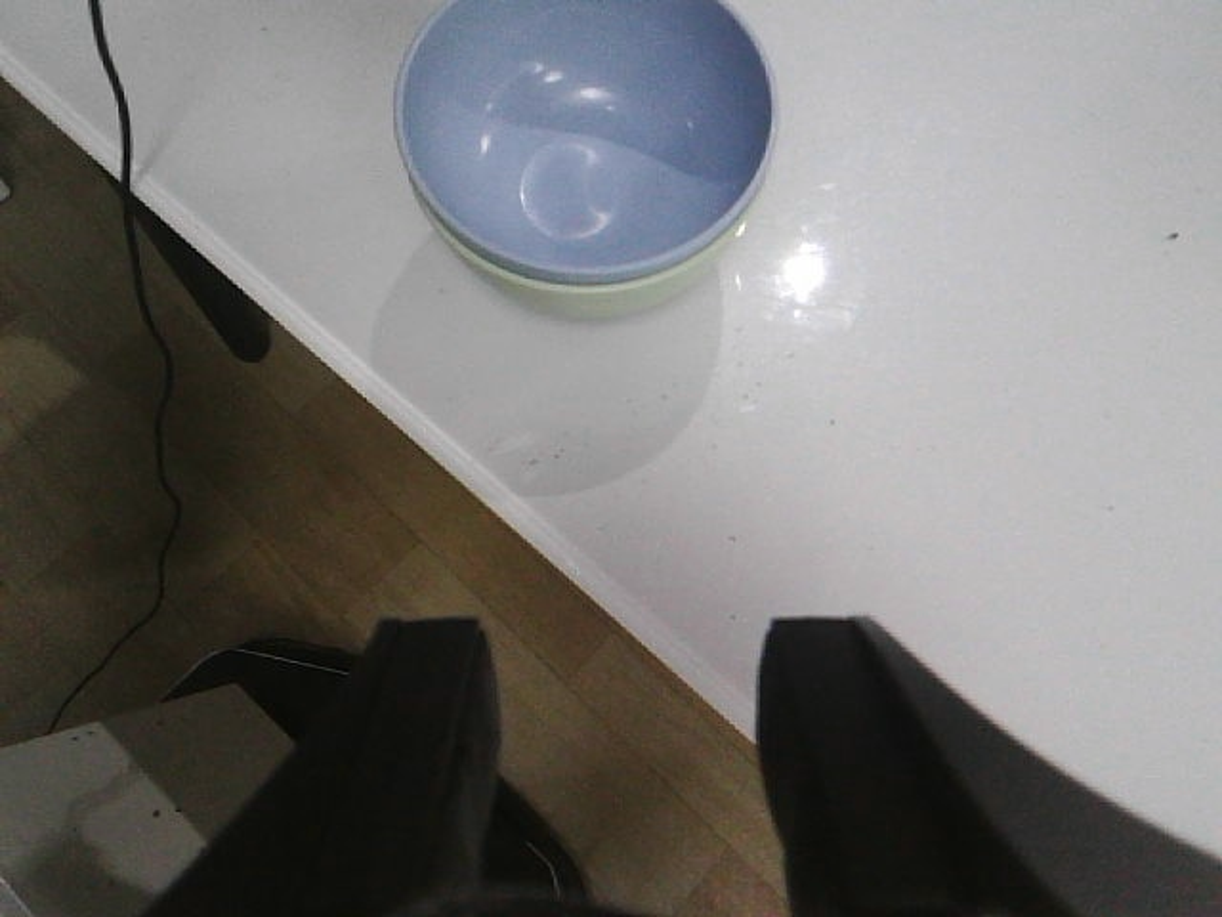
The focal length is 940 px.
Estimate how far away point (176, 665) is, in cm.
110.4
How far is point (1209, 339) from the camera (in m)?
0.373
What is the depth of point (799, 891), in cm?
9.4
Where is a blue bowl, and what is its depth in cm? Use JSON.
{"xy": [587, 138], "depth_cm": 39.3}
